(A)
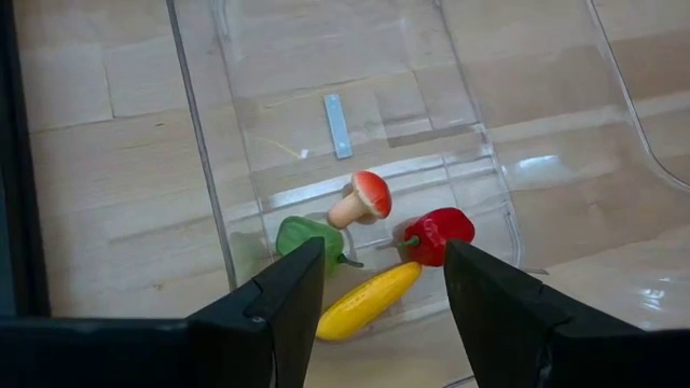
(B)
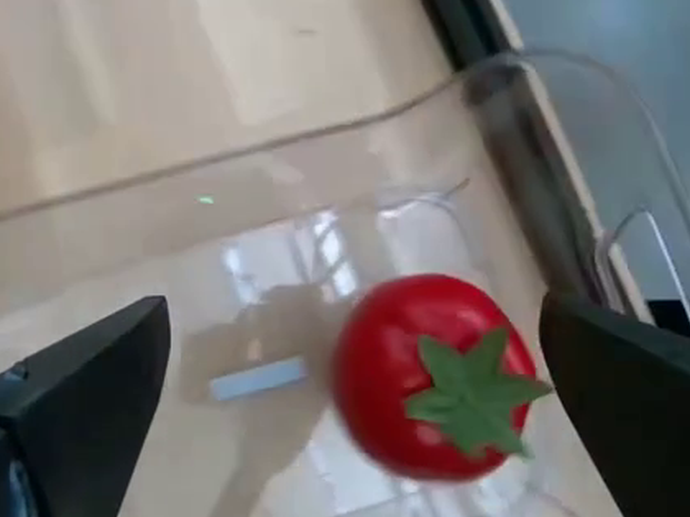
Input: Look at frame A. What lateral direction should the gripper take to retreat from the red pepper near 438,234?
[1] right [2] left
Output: 2
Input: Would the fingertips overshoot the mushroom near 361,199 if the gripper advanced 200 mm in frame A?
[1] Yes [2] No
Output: 1
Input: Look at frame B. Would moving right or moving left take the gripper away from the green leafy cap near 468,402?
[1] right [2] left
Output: 2
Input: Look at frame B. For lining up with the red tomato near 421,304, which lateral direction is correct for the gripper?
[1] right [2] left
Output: 1
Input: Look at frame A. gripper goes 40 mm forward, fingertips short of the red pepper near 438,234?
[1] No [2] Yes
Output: 2
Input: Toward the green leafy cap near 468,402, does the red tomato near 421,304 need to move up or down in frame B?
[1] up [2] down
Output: 2
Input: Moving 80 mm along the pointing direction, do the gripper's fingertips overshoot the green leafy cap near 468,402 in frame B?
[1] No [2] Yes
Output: 2
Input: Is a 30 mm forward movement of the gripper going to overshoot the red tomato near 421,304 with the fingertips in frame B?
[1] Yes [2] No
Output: 2
